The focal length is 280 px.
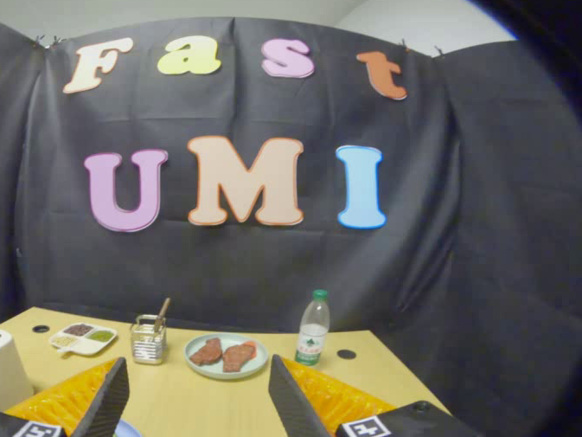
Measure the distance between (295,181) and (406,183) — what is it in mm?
401

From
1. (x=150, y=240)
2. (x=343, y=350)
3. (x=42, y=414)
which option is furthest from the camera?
(x=150, y=240)

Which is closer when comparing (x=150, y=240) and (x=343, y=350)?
(x=343, y=350)

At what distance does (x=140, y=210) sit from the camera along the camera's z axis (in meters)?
0.82

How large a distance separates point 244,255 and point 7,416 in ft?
2.74

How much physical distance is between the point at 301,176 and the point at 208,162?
0.950 feet

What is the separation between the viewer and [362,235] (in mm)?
913

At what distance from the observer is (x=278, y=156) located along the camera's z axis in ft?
2.85

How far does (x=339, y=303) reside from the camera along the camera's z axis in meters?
0.89

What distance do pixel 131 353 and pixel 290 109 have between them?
0.95 m

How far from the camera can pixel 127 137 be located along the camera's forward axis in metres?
0.81

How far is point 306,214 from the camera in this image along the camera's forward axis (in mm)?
885

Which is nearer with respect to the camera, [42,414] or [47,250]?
[42,414]

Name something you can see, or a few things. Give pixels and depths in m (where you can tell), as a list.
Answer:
- wooden table [186, 408]: 0.384 m
- green-capped bottle [313, 328]: 0.554 m
- small divided tray [83, 338]: 0.517 m
- glass holder [148, 341]

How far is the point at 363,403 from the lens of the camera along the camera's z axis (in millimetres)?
88

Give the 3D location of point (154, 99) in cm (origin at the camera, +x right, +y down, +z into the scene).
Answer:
(-42.5, -48.8, 81.8)

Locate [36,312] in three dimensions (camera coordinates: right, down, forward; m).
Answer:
(-0.834, 0.351, 0.614)

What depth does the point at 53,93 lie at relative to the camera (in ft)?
2.46
